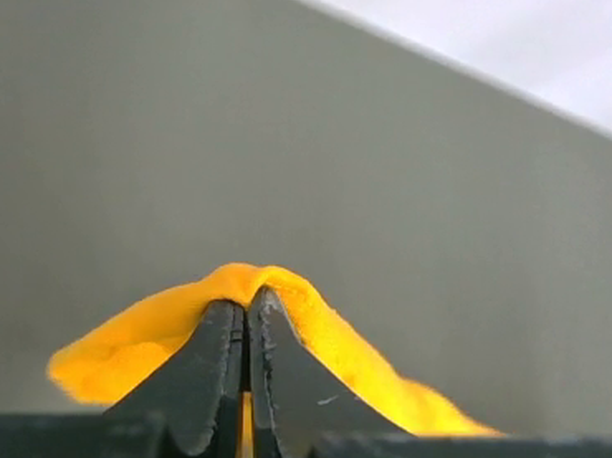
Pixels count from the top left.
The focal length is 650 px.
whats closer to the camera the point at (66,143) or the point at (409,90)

the point at (66,143)

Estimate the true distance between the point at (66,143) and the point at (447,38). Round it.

39 centimeters

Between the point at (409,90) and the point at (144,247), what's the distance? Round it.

32 centimeters

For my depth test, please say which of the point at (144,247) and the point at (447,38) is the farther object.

the point at (447,38)

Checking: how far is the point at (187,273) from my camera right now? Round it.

46 centimeters

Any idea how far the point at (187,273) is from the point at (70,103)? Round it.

15 centimeters

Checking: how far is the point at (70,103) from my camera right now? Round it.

45 centimeters

